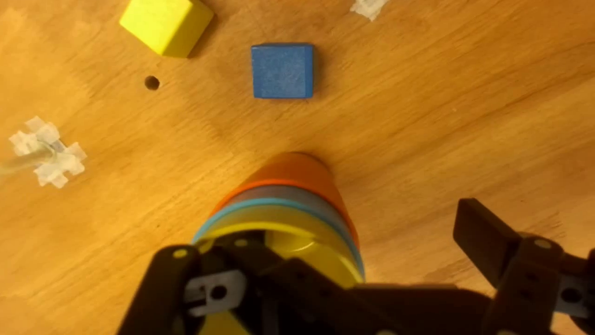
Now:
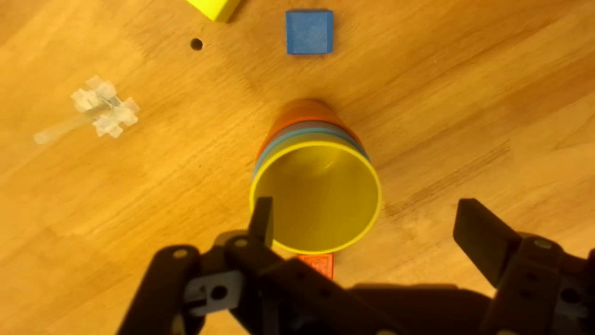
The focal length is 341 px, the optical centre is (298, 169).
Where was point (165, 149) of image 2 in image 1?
[117, 204]
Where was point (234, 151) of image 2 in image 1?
[200, 210]
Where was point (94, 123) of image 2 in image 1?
[35, 171]
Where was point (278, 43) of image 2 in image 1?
[251, 83]
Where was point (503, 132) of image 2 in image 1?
[548, 204]
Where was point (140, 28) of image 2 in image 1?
[85, 62]
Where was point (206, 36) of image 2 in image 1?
[163, 73]
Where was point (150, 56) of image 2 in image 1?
[98, 96]
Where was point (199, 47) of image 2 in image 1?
[155, 86]
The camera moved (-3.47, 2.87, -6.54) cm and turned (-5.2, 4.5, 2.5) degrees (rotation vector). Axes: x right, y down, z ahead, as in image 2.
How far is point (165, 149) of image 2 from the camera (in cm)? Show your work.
Same point in image 1: (117, 204)
Lens distortion: small
With the camera's turn undone = (117, 204) rotated by (5.2, -4.5, -2.5) degrees = (84, 183)
Shift in x = 84 − 165 = -81 px
Pixels from centre = 84 − 298 = -214 px
Depth = (focal length × move right − pixels from centre × move ahead) ÷ shift = (341 × (-3.47) − (-214) × (-6.54)) ÷ (-81) = (-1183.27 − 1399.56) ÷ (-81) = -2582.83 ÷ (-81) = 31.9 cm
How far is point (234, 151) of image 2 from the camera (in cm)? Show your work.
Same point in image 1: (200, 210)
Lens distortion: small
With the camera's turn undone = (200, 210) rotated by (5.2, -4.5, -2.5) degrees = (172, 184)
Shift in x = 172 − 234 = -62 px
Pixels from centre = 172 − 298 = -126 px
Depth = (focal length × move right − pixels from centre × move ahead) ÷ shift = (341 × (-3.47) − (-126) × (-6.54)) ÷ (-62) = (-1183.27 − 824.04) ÷ (-62) = -2007.31 ÷ (-62) = 32.4 cm
